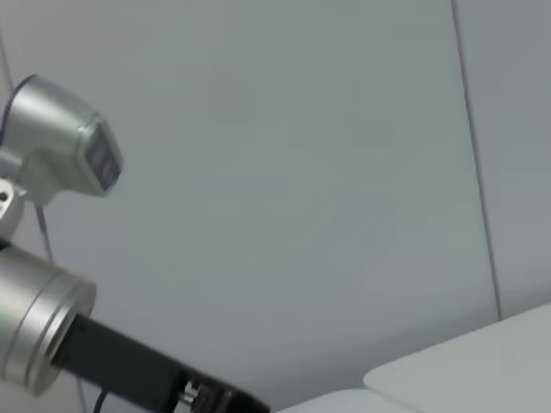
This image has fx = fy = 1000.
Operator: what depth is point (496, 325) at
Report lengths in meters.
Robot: 0.918 m.
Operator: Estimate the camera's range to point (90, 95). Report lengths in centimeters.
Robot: 79.4 cm.
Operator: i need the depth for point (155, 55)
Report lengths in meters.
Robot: 0.806 m.
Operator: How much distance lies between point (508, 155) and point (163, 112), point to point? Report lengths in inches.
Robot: 13.2 in.
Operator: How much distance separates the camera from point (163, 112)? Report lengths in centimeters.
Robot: 81.6 cm.
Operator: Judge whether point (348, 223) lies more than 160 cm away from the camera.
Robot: Nope.
